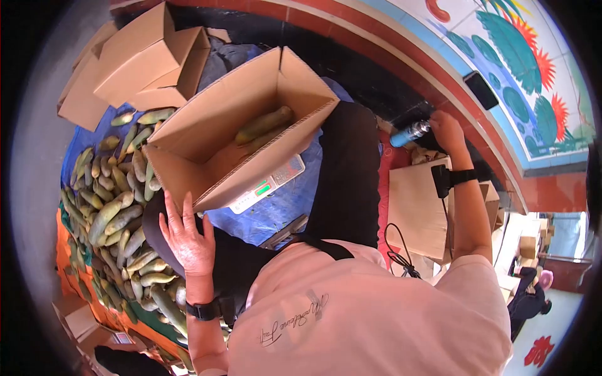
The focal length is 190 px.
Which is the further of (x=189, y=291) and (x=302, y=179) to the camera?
(x=302, y=179)

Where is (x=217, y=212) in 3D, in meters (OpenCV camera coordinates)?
(-0.350, 0.101, 0.705)

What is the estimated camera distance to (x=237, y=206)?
68.9 centimetres

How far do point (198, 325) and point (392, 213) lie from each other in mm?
815

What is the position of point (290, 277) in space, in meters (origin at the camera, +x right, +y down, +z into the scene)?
(-0.026, 0.151, 0.300)

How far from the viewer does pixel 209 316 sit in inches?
10.64

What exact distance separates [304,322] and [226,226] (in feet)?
1.91

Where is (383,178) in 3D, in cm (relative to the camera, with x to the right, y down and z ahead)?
(35.7, -4.3, 84.7)

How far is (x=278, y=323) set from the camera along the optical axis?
216 mm

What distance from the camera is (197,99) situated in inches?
12.30

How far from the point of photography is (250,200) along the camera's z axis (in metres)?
0.71

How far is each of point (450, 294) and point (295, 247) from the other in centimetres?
30.4

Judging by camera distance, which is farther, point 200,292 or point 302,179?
point 302,179

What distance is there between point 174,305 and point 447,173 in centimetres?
96.0

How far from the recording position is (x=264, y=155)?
329 mm

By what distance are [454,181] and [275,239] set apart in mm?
636

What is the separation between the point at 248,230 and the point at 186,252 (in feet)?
1.46

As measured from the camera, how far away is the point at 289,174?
2.401 feet

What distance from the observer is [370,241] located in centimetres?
43.9

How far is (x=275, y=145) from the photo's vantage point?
335 mm
